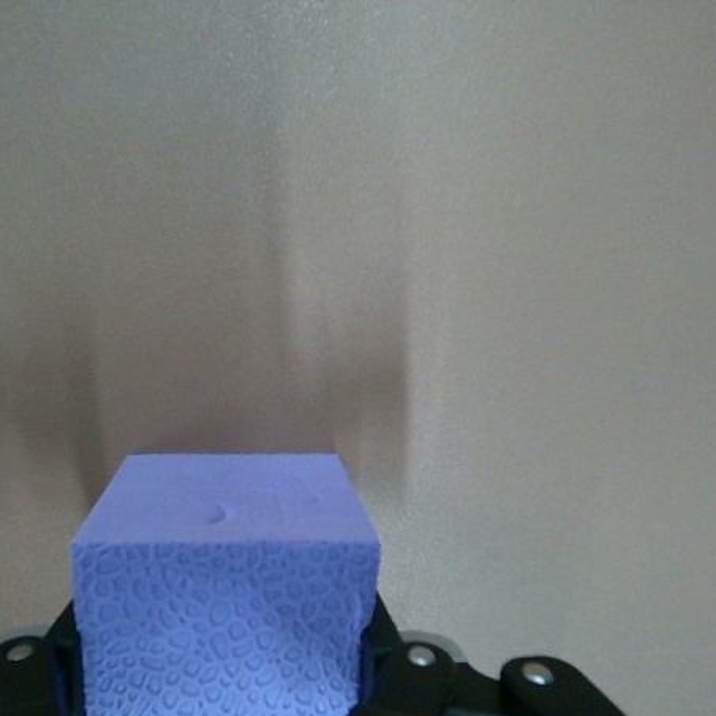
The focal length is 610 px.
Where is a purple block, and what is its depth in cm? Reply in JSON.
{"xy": [225, 569], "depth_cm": 11.7}
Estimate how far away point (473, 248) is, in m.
0.167
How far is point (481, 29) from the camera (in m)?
0.157
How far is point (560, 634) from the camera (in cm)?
18.9
